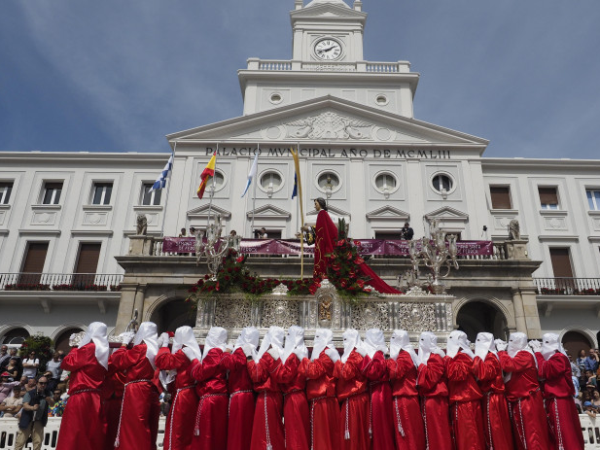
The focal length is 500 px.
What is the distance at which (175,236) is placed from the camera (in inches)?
816

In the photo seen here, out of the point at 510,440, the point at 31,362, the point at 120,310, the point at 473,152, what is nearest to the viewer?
the point at 510,440

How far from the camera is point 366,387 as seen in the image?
6.84 meters

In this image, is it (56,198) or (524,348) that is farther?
(56,198)

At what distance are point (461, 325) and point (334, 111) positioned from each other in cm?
1248

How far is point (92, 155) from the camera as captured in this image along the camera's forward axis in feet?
85.4

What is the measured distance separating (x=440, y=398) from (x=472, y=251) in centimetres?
1283

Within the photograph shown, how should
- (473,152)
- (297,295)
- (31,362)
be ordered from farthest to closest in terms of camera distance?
(473,152) > (31,362) > (297,295)

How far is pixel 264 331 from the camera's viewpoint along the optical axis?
384 inches

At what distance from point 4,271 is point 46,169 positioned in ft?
18.4

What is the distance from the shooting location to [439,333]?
998 cm

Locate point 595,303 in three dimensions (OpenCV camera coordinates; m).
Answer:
(13.02, 3.47, 21.23)

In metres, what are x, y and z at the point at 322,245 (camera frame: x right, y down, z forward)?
(0.50, 0.45, 10.99)

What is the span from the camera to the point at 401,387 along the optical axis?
673 cm

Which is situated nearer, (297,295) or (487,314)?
(297,295)

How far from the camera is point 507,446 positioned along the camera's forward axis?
6.46 meters

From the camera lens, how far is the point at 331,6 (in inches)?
1302

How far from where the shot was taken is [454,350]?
22.8 feet

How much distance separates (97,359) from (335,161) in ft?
62.4

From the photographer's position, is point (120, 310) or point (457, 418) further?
point (120, 310)

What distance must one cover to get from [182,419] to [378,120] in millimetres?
21290

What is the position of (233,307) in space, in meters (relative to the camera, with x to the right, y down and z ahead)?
(-1.34, 1.69, 10.23)

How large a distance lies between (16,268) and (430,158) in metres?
20.3
